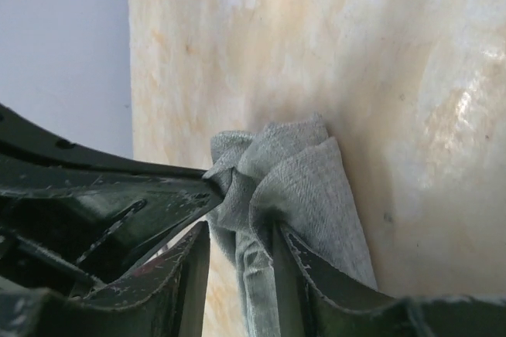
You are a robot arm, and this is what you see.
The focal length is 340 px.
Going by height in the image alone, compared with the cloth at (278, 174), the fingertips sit lower.
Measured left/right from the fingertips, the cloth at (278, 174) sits 14mm right.
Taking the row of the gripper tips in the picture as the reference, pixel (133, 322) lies below it.
